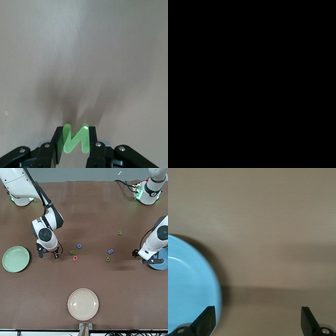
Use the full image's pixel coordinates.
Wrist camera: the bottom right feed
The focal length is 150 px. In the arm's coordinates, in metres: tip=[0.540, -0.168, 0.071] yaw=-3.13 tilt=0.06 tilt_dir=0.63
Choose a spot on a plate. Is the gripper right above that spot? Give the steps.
Plate: pixel (180, 284)
Spot straight below the gripper: (263, 292)
Offset right in the image ≈ -0.139 m
Offset up in the image ≈ 0.014 m
Image right, in the arm's axes = (cos(yaw), sin(yaw)) = (cos(-3.13), sin(-3.13)) = (-1.000, -0.012)
Image up, in the arm's axes = (-sin(yaw), cos(yaw)) = (0.012, -1.000)
Move = offset right * image right + offset up * image up = -0.139 * (-1.000, -0.012) + 0.014 * (0.012, -1.000) = (0.139, -0.012) m
Goal = tip + move = (0.540, -0.168) + (0.139, -0.012) = (0.679, -0.180) m
Distance to move = sqrt(0.139^2 + (-0.012)^2) = 0.140 m
Lined up (within 0.02 m)? 0.140 >= 0.02, so no
